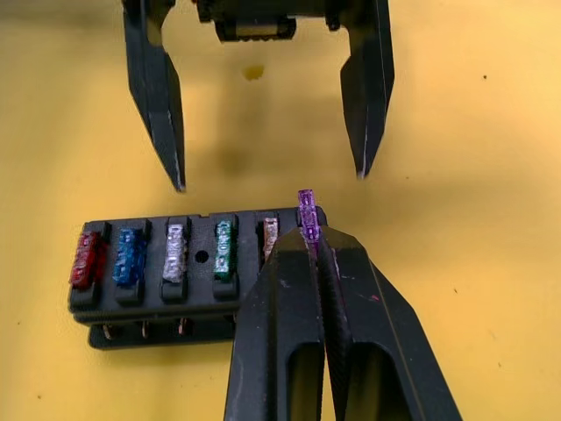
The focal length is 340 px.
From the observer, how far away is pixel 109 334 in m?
0.12

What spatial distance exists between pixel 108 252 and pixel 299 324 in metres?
0.09

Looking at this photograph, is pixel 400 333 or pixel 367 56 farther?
pixel 367 56

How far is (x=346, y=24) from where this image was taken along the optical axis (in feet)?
0.49

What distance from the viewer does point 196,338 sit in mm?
125

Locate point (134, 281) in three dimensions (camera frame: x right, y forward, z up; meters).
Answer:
(-0.048, 0.113, -0.024)

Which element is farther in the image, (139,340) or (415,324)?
(139,340)

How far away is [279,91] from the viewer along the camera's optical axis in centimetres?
18.7

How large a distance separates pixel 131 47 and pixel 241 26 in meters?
0.05

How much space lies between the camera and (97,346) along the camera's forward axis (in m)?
0.12

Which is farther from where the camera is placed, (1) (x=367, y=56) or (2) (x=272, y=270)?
(1) (x=367, y=56)

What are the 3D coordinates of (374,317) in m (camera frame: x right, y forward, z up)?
(0.017, 0.062, -0.020)

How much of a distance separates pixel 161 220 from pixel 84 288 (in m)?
0.03

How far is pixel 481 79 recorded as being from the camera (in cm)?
18.8

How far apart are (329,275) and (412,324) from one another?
0.74 inches

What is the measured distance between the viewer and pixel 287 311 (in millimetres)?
63

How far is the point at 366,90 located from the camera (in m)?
0.13

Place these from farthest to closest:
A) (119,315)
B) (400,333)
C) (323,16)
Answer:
(323,16) → (119,315) → (400,333)

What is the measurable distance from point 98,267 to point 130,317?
0.02 m

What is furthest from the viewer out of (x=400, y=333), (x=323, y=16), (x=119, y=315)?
(x=323, y=16)

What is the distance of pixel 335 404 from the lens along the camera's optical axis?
71 millimetres

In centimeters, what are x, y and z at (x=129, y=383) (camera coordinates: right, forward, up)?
(-5.5, 12.6, -6.5)

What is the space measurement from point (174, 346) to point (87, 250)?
0.05 metres
